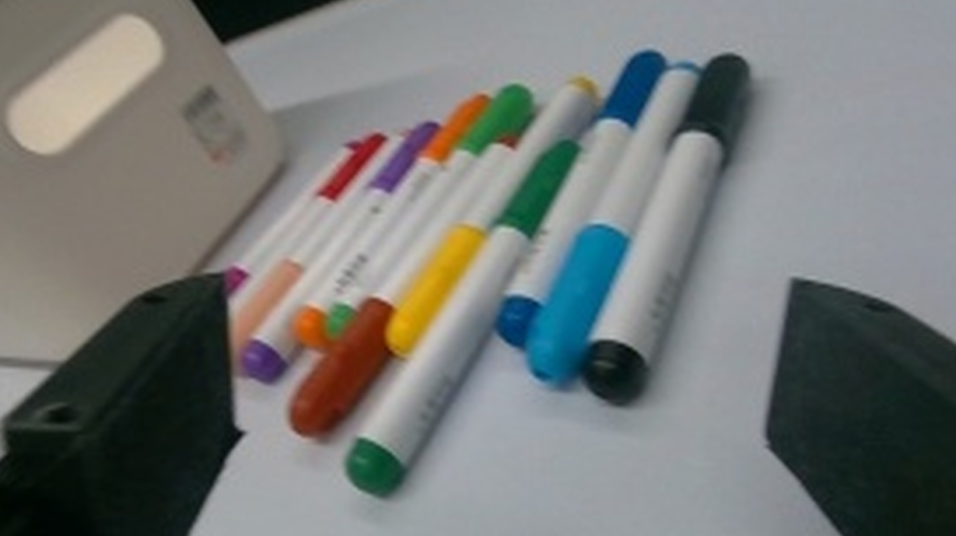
(1) What's the actual width across the marker at pixel (635, 313)?
Options: 0.029 meters | 0.015 meters
Solution: 0.015 meters
